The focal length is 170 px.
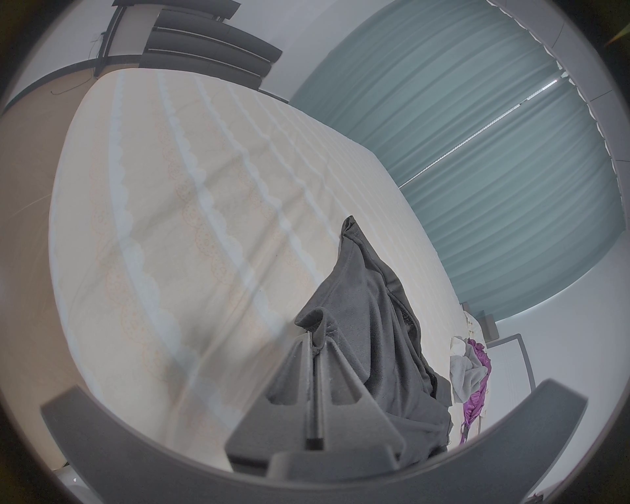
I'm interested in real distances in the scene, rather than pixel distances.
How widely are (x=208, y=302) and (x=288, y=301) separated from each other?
2.84 inches

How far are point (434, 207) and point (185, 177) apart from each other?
1.640 m

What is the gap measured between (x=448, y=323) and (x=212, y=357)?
2.644 ft

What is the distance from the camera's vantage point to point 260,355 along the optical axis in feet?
0.388

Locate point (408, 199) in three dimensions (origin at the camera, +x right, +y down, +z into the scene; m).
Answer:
(0.837, -0.464, 1.359)

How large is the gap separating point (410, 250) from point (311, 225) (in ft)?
1.467

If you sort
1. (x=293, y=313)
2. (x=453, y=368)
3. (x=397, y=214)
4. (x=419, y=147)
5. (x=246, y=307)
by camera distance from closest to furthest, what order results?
(x=246, y=307) < (x=293, y=313) < (x=453, y=368) < (x=397, y=214) < (x=419, y=147)

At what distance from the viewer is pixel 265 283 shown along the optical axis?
0.493 ft

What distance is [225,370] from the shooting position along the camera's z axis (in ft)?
0.317

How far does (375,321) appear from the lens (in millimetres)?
198

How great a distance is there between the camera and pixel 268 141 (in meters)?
0.258

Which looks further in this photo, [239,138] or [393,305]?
[393,305]

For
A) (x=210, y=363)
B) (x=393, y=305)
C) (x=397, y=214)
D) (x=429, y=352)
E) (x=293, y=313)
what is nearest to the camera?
(x=210, y=363)

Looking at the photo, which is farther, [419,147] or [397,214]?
[419,147]

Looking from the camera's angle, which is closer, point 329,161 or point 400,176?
point 329,161

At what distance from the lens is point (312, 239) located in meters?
0.219

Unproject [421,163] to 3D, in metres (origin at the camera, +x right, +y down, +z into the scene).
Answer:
(0.902, -0.748, 1.189)

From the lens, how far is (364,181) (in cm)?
52.5

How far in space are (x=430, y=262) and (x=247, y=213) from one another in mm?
862

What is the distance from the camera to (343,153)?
0.537 meters

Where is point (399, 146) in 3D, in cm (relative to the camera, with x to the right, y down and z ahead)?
(73.9, -91.3, 124.0)

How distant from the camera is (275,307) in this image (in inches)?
5.75

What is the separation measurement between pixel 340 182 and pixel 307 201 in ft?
0.551
